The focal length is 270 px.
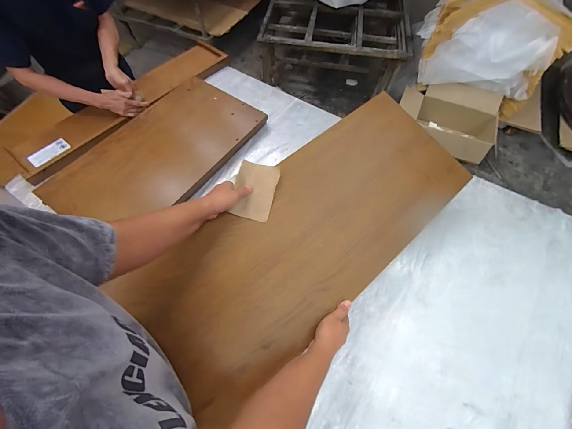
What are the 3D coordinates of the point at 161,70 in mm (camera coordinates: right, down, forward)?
(-546, -628, 1184)

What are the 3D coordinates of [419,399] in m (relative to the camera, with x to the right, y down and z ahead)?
(0.321, 0.444, 0.648)

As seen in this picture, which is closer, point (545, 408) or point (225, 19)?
point (545, 408)

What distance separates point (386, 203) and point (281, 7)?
1884 millimetres

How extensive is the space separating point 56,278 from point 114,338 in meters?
0.094

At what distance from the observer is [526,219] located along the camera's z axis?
0.892 m

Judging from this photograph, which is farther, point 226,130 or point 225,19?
point 225,19

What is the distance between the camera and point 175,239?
54.5 cm

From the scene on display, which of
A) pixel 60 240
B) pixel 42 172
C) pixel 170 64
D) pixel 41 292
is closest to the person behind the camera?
pixel 41 292

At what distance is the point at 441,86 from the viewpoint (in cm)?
193.9

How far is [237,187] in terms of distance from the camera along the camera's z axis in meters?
0.673

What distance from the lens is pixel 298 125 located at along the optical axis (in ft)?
3.650

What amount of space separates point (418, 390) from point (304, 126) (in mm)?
941

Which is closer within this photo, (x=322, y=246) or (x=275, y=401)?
(x=275, y=401)

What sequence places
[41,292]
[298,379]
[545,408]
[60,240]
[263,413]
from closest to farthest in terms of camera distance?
[41,292] < [60,240] < [263,413] < [298,379] < [545,408]

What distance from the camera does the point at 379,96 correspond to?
2.771 ft

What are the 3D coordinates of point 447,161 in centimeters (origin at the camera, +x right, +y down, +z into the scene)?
(50.1, -16.5, 84.1)

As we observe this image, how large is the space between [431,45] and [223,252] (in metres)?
1.937

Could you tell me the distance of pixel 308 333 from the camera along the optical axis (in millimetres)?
616

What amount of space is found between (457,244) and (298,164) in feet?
1.854

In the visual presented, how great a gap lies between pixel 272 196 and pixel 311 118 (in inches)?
22.75

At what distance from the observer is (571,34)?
1597mm

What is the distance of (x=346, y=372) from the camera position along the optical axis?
674 millimetres
